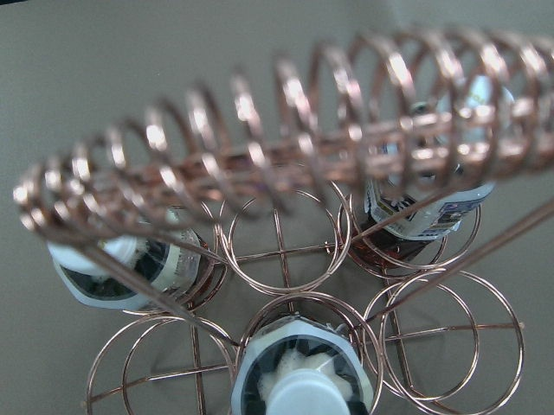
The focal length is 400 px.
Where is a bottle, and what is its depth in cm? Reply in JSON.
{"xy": [286, 386], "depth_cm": 14.6}
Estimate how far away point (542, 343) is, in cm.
34.9
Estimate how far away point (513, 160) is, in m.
0.09
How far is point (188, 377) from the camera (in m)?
0.34
